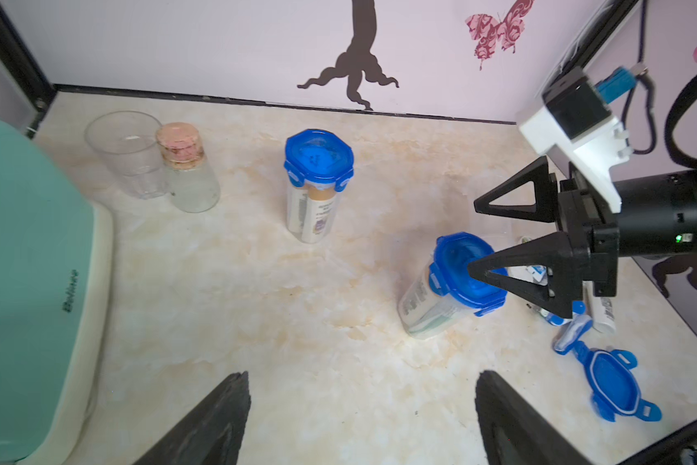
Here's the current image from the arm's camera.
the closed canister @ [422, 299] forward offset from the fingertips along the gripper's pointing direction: 20 centimeters
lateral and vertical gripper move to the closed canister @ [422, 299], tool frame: Right by 8 centimeters, down by 13 centimeters
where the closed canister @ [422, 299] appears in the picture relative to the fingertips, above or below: Above
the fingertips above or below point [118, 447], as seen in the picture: Above
